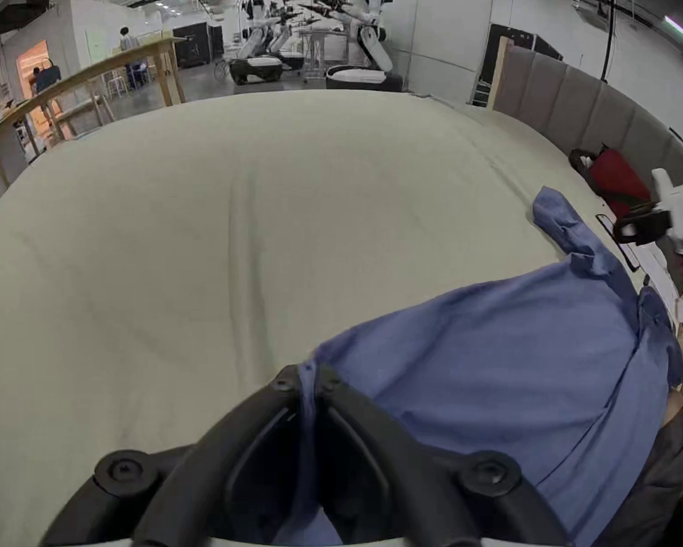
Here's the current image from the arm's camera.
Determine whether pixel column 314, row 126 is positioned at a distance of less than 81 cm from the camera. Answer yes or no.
Yes.

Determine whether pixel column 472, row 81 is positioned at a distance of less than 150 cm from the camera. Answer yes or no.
No.

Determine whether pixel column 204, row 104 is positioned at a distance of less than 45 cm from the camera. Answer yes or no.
No.

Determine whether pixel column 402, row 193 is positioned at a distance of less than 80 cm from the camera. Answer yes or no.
Yes.

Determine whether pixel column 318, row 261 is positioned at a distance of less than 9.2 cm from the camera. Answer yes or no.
No.

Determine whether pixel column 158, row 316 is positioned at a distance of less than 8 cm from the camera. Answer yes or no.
No.

